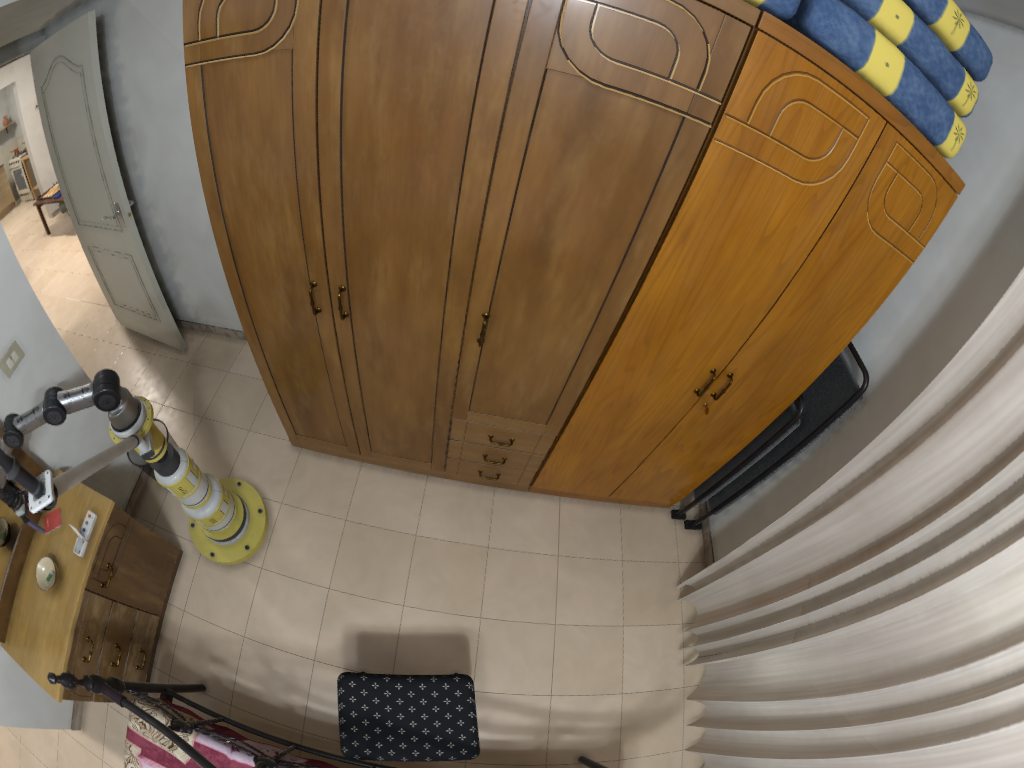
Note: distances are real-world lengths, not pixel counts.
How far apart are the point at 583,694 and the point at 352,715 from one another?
99.4 cm

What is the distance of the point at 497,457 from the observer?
1690 millimetres

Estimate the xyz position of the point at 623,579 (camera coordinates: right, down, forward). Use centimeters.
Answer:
(53.4, 93.6, 174.5)

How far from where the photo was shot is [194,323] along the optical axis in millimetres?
2057

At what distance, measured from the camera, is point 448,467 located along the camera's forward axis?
1801 millimetres

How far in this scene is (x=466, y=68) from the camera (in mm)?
607

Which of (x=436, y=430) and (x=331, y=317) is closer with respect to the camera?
(x=331, y=317)

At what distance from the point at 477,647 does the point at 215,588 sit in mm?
1189

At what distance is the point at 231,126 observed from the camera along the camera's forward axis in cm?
66.3

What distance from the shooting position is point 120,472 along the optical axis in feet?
4.146

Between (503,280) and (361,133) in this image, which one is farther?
(503,280)

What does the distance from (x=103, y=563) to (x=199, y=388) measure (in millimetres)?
1292

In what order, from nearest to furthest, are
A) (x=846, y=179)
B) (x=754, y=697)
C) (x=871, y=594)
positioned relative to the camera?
(x=846, y=179) → (x=871, y=594) → (x=754, y=697)

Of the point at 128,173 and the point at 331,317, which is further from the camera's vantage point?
the point at 128,173

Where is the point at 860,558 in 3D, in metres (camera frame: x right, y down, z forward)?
(1.059, 0.530, 0.833)

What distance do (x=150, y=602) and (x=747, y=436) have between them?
2585 millimetres

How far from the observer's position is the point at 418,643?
140.5cm

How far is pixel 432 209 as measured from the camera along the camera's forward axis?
85.9 cm

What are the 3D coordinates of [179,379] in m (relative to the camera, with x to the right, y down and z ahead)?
(-1.993, -0.027, 1.869)

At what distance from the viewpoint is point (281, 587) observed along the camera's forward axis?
55.20 inches

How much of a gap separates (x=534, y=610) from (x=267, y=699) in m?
1.234

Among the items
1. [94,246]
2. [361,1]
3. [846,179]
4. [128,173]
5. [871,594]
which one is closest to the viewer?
[361,1]

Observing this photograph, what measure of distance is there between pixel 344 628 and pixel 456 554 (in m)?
0.602
